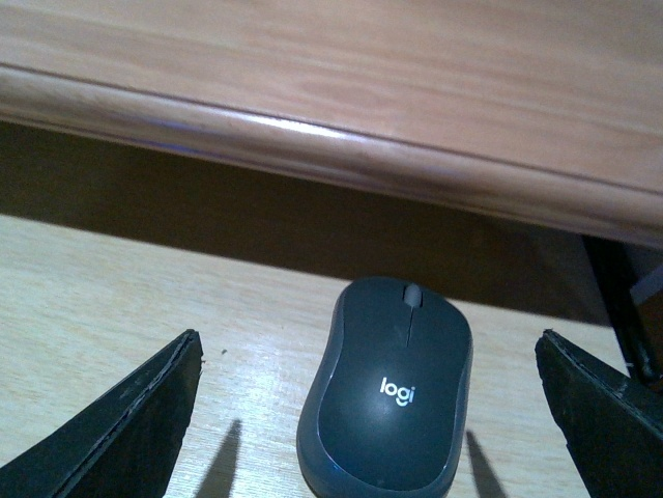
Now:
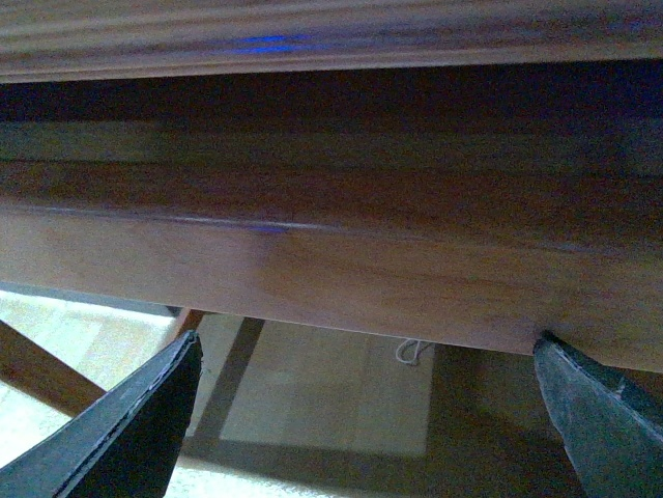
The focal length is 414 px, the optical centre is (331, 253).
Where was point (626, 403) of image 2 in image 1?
on the gripper
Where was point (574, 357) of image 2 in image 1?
on the gripper
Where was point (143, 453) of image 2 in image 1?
on the gripper
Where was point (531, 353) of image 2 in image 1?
on the gripper
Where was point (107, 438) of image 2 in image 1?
on the gripper
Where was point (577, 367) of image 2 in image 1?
on the gripper
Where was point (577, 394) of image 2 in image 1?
on the gripper
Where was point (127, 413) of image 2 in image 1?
on the gripper
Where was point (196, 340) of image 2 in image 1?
on the gripper
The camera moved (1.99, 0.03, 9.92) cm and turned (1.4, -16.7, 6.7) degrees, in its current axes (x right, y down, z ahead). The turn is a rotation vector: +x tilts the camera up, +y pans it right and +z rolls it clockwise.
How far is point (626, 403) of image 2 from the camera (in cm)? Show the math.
Match in image 1: it moves with the camera, so can't triangulate
Estimated depth ≈ 7.4 cm
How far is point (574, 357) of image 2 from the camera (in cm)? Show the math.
Match in image 1: it moves with the camera, so can't triangulate
Estimated depth ≈ 8.9 cm
